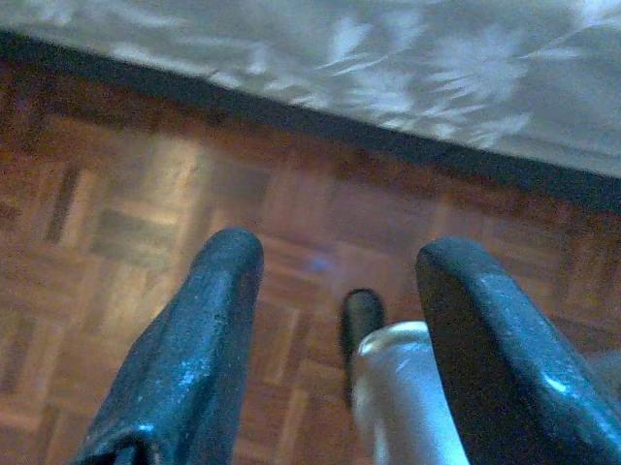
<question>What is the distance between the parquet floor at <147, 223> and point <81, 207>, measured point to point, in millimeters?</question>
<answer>112</answer>
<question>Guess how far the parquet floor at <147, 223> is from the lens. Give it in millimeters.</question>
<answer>649</answer>
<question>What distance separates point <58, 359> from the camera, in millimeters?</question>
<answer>636</answer>
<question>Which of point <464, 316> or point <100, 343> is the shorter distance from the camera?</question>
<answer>point <464, 316></answer>
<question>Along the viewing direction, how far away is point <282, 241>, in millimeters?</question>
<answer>655</answer>
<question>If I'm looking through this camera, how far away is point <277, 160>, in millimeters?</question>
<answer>655</answer>
